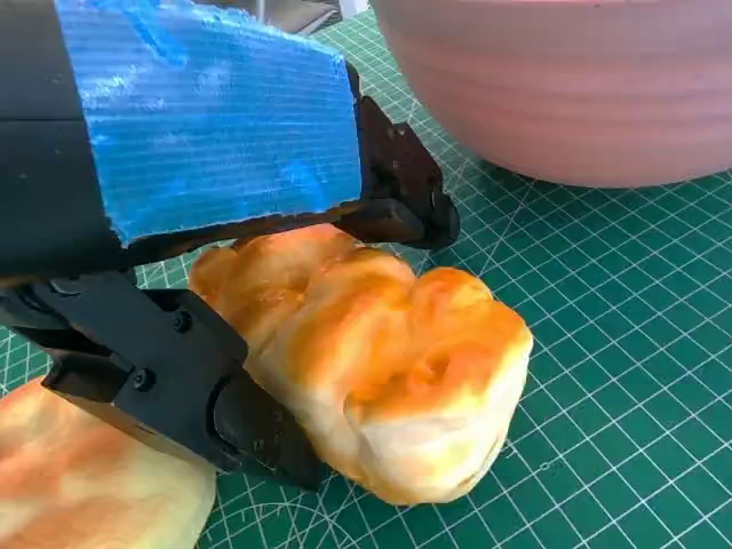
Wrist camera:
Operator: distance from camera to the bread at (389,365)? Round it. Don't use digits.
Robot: Ten centimetres.
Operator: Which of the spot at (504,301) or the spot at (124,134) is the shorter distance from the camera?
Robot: The spot at (124,134).
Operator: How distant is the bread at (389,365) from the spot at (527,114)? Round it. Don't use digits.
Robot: Nine centimetres.
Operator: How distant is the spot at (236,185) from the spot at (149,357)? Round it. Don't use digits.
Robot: Three centimetres.
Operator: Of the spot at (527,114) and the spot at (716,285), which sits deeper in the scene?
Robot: The spot at (716,285).
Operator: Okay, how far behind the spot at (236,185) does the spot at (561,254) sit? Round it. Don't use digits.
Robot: Eleven centimetres.
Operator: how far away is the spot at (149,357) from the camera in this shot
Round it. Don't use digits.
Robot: Seven centimetres.
